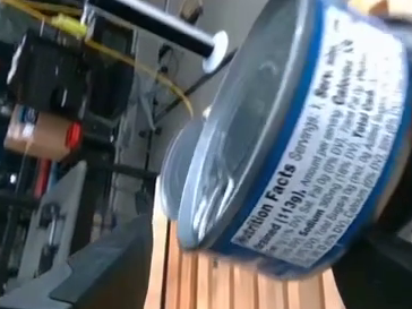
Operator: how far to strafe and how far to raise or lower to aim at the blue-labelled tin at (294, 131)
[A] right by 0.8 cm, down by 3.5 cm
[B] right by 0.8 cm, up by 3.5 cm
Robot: [B] right by 0.8 cm, up by 3.5 cm
